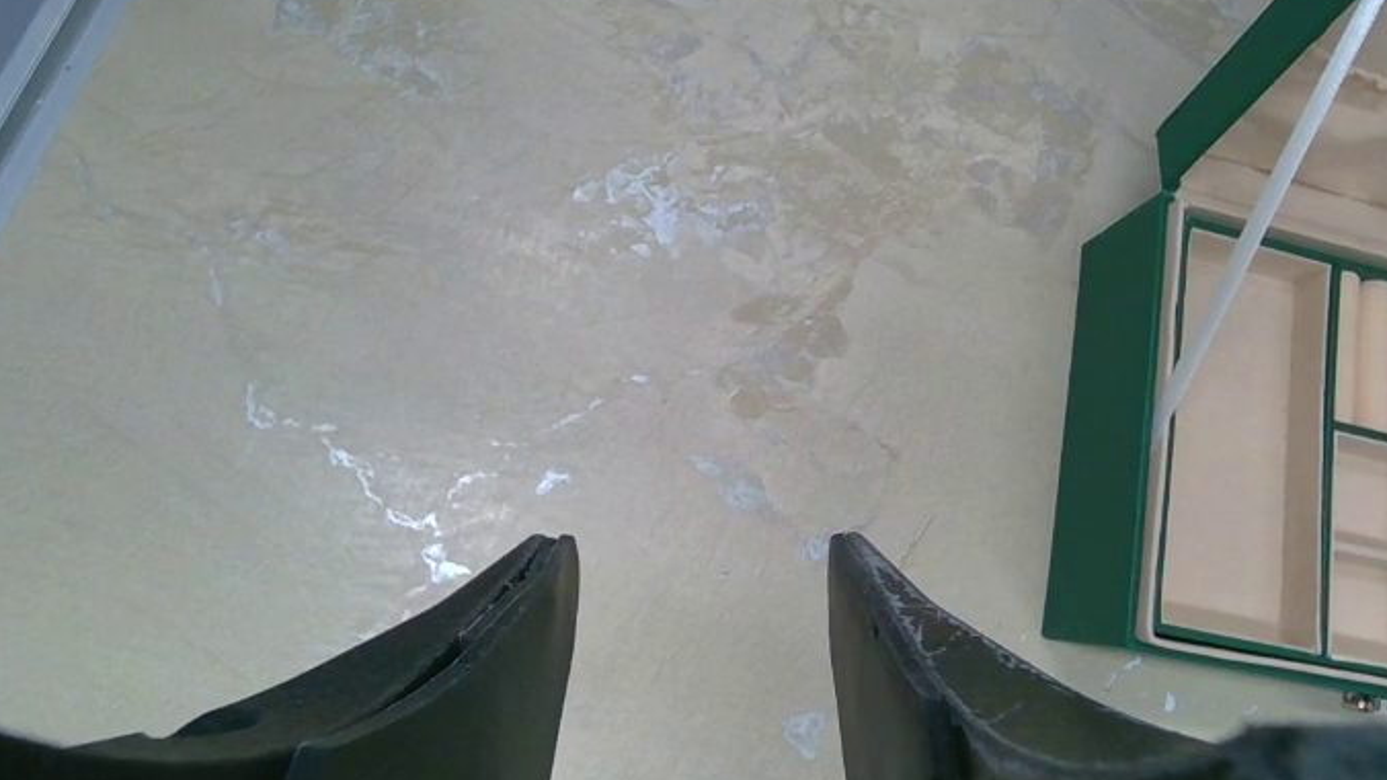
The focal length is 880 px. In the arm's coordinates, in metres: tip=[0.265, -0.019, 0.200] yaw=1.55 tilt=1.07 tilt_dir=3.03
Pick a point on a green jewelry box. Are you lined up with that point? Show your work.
Green jewelry box: at (1328, 524)
Going straight down, the gripper lands at: (640, 588)
Error right in the image ≈ 0.243 m
Error up in the image ≈ 0.022 m
Image right, in the arm's axes = (cos(yaw), sin(yaw)) = (cos(1.55), sin(1.55)) = (0.021, 1.000)
Image up, in the arm's axes = (-sin(yaw), cos(yaw)) = (-1.000, 0.021)
Move = error right × image right + error up × image up = 0.243 × (0.021, 1.000) + 0.022 × (-1.000, 0.021) = (-0.017, 0.243) m
Target = tip + move = (0.265, -0.019) + (-0.017, 0.243) = (0.248, 0.224) m
Length of the move = √((-0.017)² + 0.243²) = 0.244 m
Lined up (within 0.02 m)? 0.244 ≥ 0.02, so no
